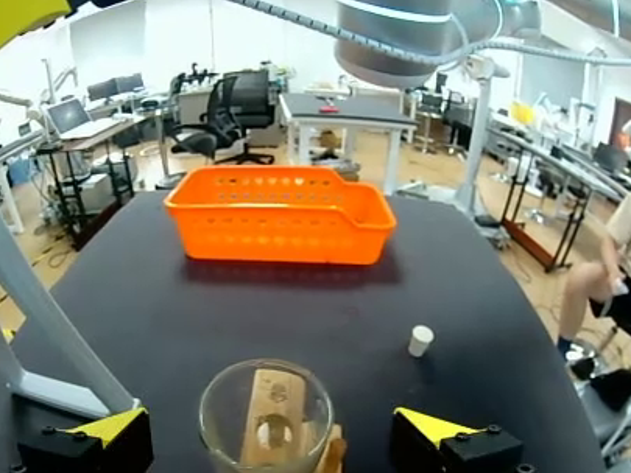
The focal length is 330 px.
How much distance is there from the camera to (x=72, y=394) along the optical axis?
0.702 feet

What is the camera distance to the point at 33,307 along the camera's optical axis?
0.480 ft

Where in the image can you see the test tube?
(265, 433)

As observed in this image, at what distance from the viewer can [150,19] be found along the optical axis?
399.3cm

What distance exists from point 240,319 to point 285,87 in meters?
4.429

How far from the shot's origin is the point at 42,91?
81.78 inches

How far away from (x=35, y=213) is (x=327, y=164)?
8.972 feet

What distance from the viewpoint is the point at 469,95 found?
4367mm

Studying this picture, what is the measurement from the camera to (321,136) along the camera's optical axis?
3.763 meters

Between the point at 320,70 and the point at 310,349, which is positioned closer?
the point at 310,349

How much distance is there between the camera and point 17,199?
268.0cm

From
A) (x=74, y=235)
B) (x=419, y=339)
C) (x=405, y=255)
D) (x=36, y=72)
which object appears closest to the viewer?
(x=419, y=339)

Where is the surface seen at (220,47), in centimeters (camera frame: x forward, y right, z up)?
(431.4, -129.8, 295.6)

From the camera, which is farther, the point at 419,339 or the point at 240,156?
the point at 240,156

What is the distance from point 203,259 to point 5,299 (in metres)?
1.943

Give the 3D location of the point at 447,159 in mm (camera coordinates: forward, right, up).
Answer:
(4095, 1767, 1067)

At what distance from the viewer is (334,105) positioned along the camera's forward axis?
6.585 ft

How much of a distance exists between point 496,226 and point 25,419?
2574 mm
